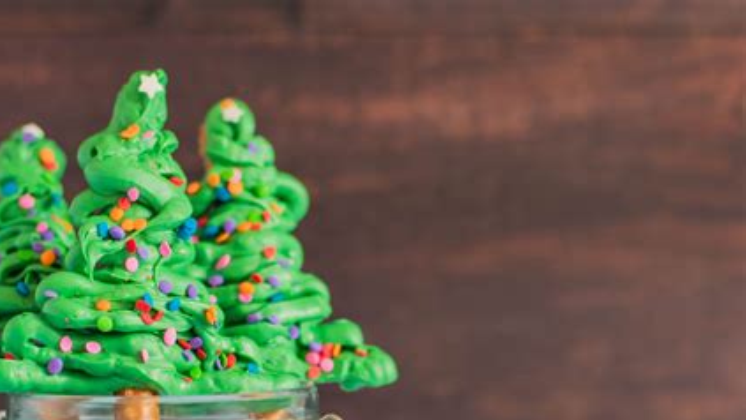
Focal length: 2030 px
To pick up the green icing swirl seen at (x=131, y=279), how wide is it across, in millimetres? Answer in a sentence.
In reality, the green icing swirl seen at (x=131, y=279) is 79 millimetres wide.
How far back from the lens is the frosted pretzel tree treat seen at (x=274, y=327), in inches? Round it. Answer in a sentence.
Measured from the camera, the frosted pretzel tree treat seen at (x=274, y=327) is 21 inches away.
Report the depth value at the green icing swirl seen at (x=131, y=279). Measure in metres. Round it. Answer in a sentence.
In camera coordinates, the green icing swirl seen at (x=131, y=279) has a depth of 0.51 metres.
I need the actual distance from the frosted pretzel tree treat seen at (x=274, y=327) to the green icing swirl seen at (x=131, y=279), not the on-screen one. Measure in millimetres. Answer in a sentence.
The real-world distance between the frosted pretzel tree treat seen at (x=274, y=327) and the green icing swirl seen at (x=131, y=279) is approximately 45 millimetres.
